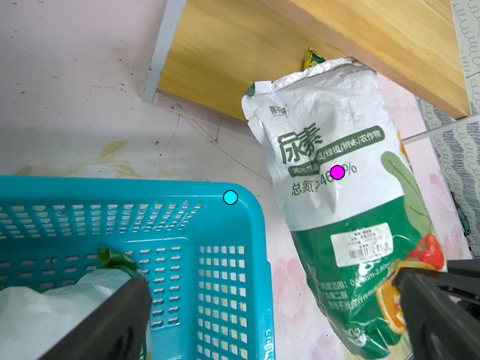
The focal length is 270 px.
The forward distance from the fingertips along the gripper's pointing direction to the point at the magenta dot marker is 91 millimetres.
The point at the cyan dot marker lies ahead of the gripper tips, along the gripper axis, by 122 millimetres.
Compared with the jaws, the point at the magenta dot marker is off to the right.
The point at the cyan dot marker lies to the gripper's left.
